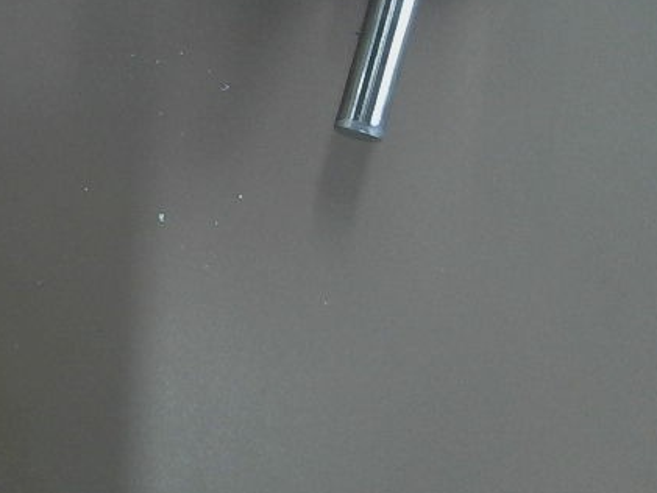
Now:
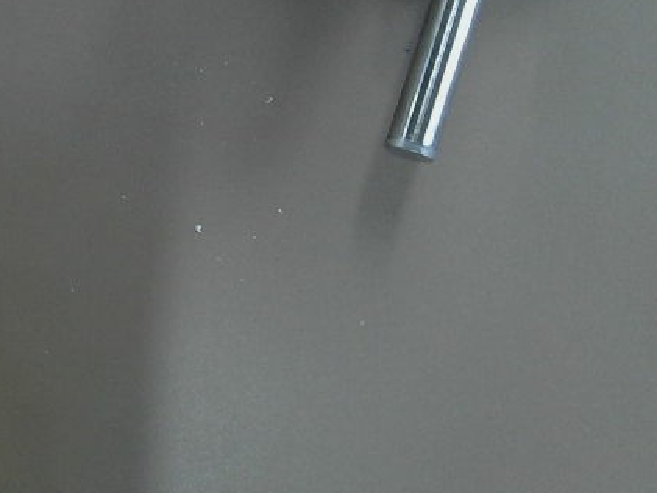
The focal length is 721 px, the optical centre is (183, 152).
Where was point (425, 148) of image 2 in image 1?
[372, 128]
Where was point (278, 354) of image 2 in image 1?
[244, 338]
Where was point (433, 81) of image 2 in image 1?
[378, 62]
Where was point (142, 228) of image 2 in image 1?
[106, 219]
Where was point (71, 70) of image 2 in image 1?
[29, 66]
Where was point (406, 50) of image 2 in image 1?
[358, 34]
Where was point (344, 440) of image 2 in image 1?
[312, 419]
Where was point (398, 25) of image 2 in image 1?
[349, 9]
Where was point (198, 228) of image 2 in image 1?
[161, 217]
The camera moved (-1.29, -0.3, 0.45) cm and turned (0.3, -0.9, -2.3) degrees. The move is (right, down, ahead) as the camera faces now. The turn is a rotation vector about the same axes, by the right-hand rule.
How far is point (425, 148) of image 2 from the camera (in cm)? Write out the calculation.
Match in image 1: (372, 128)
Lens distortion: small
With the camera's turn undone = (372, 128) rotated by (-0.3, 0.9, 2.3) degrees = (385, 140)
Parallax in x = 385 - 425 = -40 px
Pixels from centre = 385 - 183 = 202 px
Depth = (focal length * move right - pixels from centre * move ahead) / parallax = (721 * (-1.29) - 202 * 0.45) / (-40) = (-930.09 - 90.9) / (-40) = -1020.99 / (-40) = 25.5 cm
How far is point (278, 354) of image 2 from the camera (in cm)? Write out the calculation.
Match in image 1: (244, 338)
Lens distortion: small
With the camera's turn undone = (244, 338) rotated by (-0.3, 0.9, 2.3) degrees = (248, 345)
Parallax in x = 248 - 278 = -30 px
Pixels from centre = 248 - 183 = 65 px
Depth = (focal length * move right - pixels from centre * move ahead) / parallax = (721 * (-1.29) - 65 * 0.45) / (-30) = (-930.09 - 29.25) / (-30) = -959.34 / (-30) = 32.0 cm
